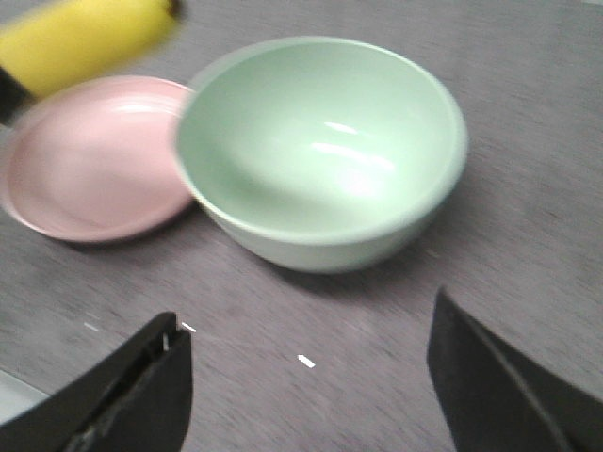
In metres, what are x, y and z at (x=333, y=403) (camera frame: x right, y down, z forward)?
(0.022, 0.121, 0.300)

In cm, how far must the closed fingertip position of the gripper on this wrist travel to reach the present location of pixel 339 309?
22.8

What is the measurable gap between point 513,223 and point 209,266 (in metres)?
0.25

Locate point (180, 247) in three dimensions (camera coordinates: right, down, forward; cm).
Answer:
(-9.7, 2.6, 38.3)

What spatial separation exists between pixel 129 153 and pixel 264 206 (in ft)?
0.52

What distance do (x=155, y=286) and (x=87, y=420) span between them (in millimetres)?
304

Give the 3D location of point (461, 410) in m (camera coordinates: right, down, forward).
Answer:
(0.034, 0.040, 0.097)

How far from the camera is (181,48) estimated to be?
22.15 inches

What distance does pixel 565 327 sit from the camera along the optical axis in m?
0.32

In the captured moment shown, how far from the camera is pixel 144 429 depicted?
8.8 centimetres

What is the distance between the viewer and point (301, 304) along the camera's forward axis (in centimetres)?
34.4

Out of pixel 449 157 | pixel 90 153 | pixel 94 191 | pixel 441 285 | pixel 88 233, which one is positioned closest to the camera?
pixel 449 157

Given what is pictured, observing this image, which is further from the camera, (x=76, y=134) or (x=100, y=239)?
(x=76, y=134)

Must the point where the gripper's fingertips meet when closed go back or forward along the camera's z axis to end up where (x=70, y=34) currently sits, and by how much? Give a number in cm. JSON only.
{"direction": "forward", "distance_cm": 11.4}

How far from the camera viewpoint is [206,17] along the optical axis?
1.973 ft

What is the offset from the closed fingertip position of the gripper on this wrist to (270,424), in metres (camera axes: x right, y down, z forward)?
(-0.021, 0.100, 0.179)

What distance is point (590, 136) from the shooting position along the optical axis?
1.425 ft

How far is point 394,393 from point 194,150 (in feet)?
0.71

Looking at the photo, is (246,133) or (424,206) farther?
(246,133)

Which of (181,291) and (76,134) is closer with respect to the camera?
(181,291)

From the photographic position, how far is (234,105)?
0.38m

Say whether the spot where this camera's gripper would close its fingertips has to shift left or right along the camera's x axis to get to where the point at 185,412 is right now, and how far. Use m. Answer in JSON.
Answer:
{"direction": "left", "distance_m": 0.030}

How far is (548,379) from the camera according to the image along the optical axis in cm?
7.8

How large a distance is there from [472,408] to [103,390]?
68 millimetres

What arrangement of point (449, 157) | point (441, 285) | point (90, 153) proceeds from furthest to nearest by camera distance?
point (90, 153)
point (441, 285)
point (449, 157)

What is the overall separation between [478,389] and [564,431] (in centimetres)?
2.5

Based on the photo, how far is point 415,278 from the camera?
0.35m
